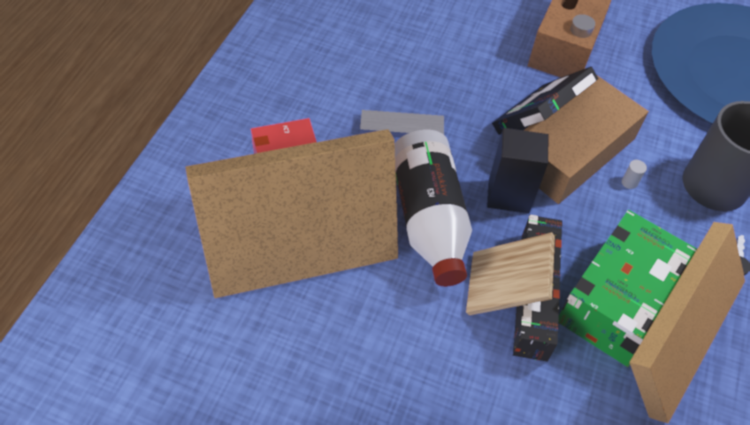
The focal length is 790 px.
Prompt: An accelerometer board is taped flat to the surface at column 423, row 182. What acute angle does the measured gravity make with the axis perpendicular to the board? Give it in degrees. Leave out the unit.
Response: 22

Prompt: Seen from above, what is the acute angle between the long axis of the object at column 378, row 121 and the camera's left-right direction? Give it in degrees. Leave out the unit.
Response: 3

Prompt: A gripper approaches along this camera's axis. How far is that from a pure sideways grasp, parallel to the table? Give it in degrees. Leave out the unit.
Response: 55

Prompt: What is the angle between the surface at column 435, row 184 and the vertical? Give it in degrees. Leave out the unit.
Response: 89

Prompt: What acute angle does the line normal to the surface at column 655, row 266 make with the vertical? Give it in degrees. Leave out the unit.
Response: 0

